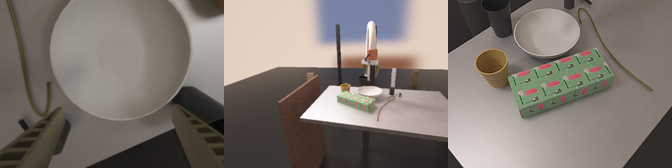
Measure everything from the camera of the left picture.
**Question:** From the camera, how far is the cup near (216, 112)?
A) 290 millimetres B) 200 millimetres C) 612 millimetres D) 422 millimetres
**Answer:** B

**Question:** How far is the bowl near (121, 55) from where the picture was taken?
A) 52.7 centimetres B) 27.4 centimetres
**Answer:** B

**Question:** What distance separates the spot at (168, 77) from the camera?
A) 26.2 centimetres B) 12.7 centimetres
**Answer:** A

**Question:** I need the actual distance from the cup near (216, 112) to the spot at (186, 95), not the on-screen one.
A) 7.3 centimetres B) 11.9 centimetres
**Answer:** A

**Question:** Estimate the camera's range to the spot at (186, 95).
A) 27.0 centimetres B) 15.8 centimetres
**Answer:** A

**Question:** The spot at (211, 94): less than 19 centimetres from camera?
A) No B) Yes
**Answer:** A

